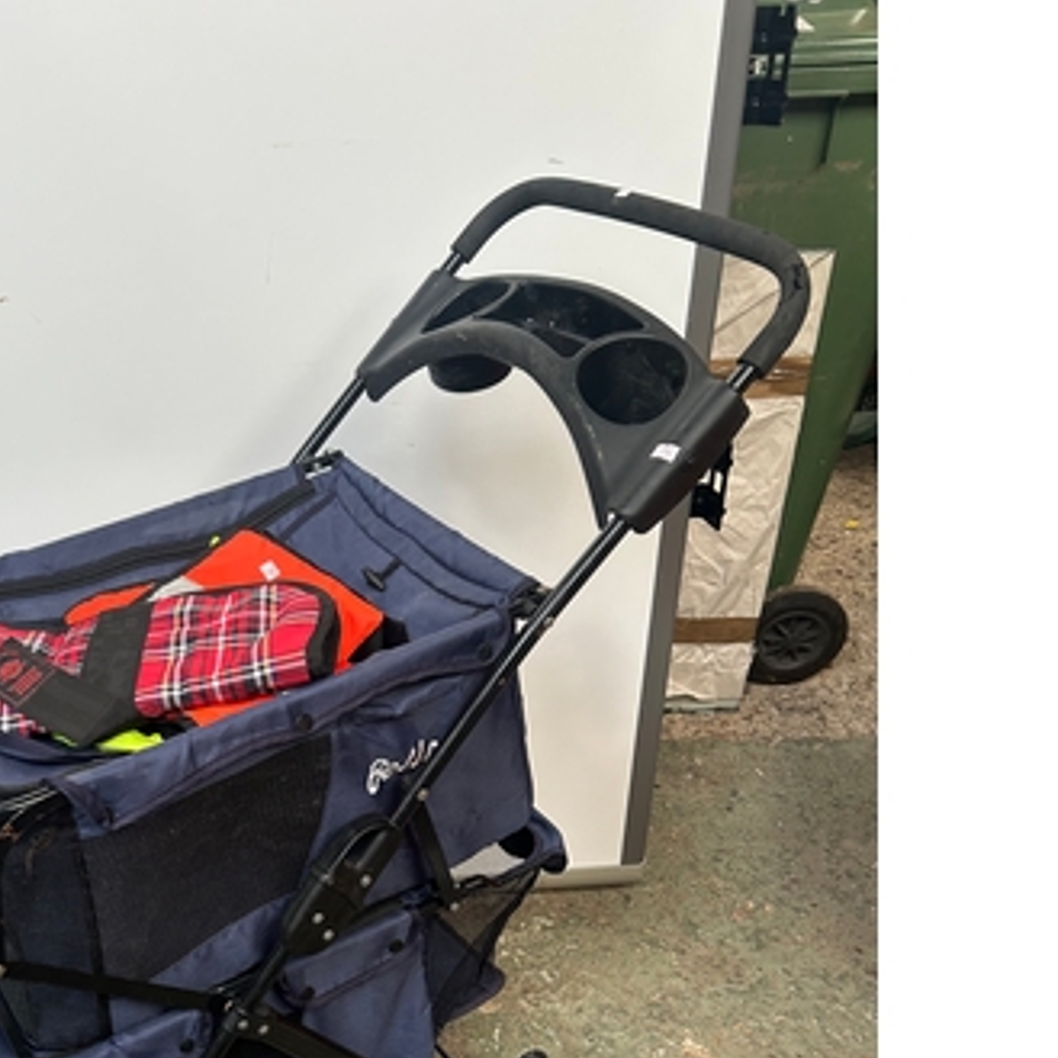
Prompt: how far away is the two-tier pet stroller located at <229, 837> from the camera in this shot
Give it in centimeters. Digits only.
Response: 125.5

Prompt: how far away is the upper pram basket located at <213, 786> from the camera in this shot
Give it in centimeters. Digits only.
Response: 123.1

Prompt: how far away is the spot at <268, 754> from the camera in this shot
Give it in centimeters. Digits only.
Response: 123.2

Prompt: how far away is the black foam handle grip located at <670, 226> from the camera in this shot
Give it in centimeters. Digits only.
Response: 128.5

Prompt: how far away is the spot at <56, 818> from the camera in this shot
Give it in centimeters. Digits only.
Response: 118.8

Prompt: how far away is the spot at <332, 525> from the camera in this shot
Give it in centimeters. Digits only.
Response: 144.9

